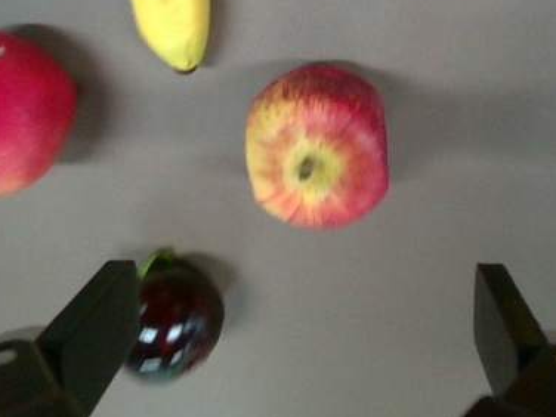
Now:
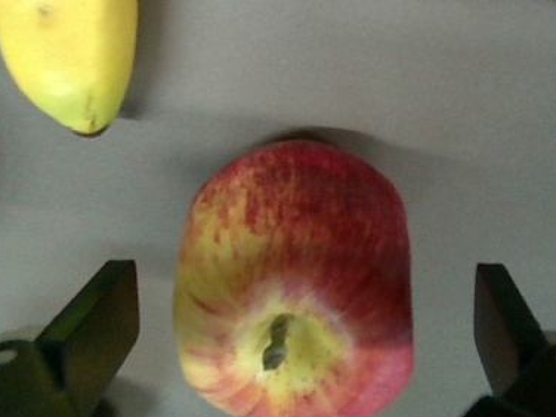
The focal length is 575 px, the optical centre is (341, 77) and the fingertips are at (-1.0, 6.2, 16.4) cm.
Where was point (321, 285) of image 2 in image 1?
[326, 126]
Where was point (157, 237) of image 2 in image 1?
[230, 145]
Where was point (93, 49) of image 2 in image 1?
[189, 14]
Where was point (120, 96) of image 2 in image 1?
[204, 45]
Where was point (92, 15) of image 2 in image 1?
out of view
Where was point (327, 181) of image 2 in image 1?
[329, 78]
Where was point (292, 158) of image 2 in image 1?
[308, 70]
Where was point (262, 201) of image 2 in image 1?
[291, 88]
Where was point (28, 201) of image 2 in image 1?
[148, 129]
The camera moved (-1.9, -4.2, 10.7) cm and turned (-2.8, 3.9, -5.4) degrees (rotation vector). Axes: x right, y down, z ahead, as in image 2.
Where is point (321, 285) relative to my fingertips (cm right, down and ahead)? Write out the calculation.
Same point in image 1: (326, 126)
Lens distortion: small
Corrected for the turn = (326, 126) rotated by (2.8, -3.9, 5.4) degrees = (284, 94)
Shift in y = 94 - 285 = -191 px
Pixels from centre = 94 - 77 = 17 px
Depth = (focal length * move down - pixels from centre * move ahead) / shift = (575 * (-4.2) - 17 * 10.7) / (-191) = (-2415 - 181.9) / (-191) = -2596.9 / (-191) = 13.6 cm
Right of the camera = (x - centre x) * depth / focal length = (321 - 341) * 13.6 / 575 = -0.5 cm
Down from the camera = (y - centre y) * depth / focal length = (285 - 77) * 13.6 / 575 = 4.9 cm
Offset = (right, down, depth) - fingertips = (-0.5, 4.9, 13.6) - (-1.0, 6.2, 16.4) = (0.5, -1.3, -2.8) cm
Would closing now pinch that exact spot? maybe
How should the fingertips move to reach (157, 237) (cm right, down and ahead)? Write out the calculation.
Same point in image 1: (230, 145)
Lens distortion: small
Corrected for the turn = (230, 145) rotated by (2.8, -3.9, 5.4) degrees = (185, 105)
Shift in y = 105 - 237 = -132 px
Pixels from centre = 105 - 77 = 28 px
Depth = (focal length * move down - pixels from centre * move ahead) / shift = (575 * (-4.2) - 28 * 10.7) / (-132) = (-2415 - 299.6) / (-132) = -2714.6 / (-132) = 20.6 cm
Right of the camera = (x - centre x) * depth / focal length = (157 - 341) * 20.6 / 575 = -6.6 cm
Down from the camera = (y - centre y) * depth / focal length = (237 - 77) * 20.6 / 575 = 5.7 cm
Offset = (right, down, depth) - fingertips = (-6.6, 5.7, 20.6) - (-1.0, 6.2, 16.4) = (-5.6, -0.5, 4.2) cm
Would closing now pinch that exact spot? no
